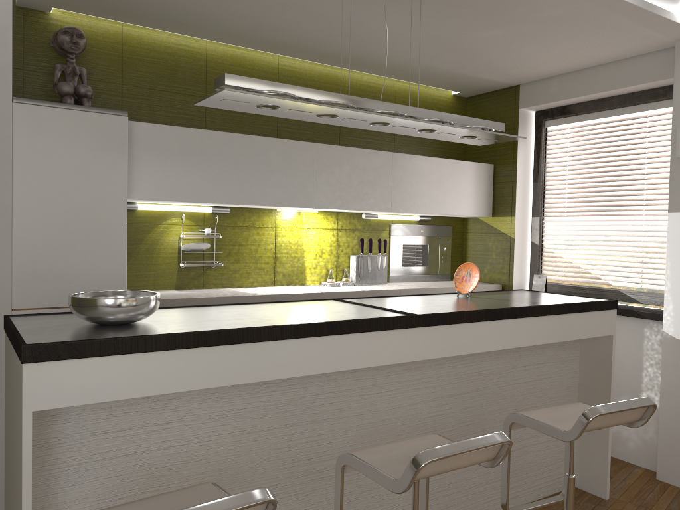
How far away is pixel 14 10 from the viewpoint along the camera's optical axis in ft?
10.5

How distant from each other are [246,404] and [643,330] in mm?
2779

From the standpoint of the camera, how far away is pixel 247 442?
2.30 m

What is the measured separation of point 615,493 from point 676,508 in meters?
0.30

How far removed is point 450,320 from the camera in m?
2.59

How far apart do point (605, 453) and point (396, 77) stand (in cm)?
293

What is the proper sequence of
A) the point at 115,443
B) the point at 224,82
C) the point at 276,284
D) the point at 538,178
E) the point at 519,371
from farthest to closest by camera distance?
the point at 538,178 > the point at 276,284 > the point at 519,371 > the point at 224,82 > the point at 115,443

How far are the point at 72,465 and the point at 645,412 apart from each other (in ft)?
7.04

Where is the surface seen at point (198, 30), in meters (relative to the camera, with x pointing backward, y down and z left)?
(-3.54, -1.35, 0.85)

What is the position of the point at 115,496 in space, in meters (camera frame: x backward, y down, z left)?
(-2.03, 0.83, 0.77)

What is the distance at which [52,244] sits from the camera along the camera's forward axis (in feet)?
9.60

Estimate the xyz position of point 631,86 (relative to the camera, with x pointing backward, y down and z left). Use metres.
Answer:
(-3.88, -1.11, -1.92)

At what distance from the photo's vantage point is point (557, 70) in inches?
165

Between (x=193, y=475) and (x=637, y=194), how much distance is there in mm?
3402

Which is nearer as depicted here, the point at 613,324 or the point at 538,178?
the point at 613,324

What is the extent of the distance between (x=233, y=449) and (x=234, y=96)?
1356 millimetres

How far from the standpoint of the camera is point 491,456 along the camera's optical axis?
6.25ft

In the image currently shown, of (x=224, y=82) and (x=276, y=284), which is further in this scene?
(x=276, y=284)

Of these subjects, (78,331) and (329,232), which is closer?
(78,331)

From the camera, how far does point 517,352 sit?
316cm

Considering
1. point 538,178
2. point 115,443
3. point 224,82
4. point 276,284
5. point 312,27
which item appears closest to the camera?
point 115,443

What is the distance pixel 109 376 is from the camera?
5.93ft

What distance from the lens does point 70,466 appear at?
1.95 metres
